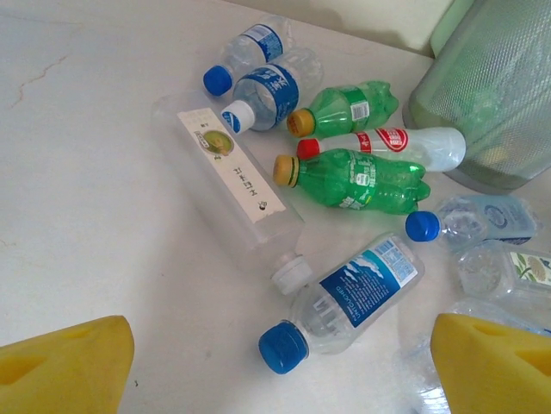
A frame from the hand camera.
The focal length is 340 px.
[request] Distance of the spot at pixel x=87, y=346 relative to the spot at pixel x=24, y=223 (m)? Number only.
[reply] 0.240
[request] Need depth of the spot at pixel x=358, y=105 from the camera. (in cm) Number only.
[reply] 39.3
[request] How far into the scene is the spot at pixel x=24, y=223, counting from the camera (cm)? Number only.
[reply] 25.9
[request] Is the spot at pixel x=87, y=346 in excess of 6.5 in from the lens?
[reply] no
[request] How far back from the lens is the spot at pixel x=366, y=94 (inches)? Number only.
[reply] 16.0
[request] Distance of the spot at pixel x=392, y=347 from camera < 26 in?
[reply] yes
